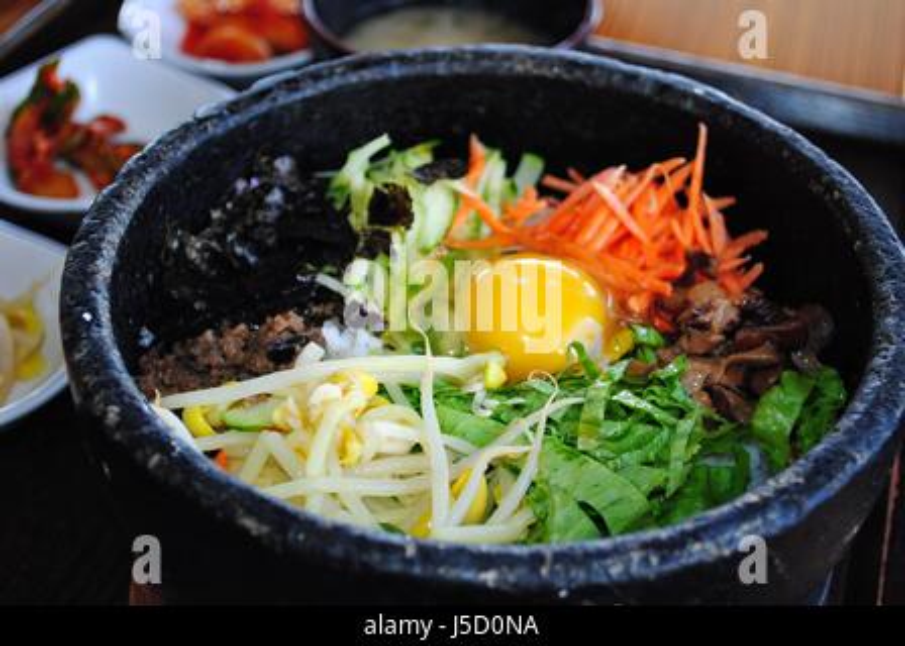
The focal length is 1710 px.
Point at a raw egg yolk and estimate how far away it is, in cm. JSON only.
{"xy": [536, 313], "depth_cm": 44.2}
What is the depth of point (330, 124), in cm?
47.1
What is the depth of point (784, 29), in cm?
62.4
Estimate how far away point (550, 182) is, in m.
0.483
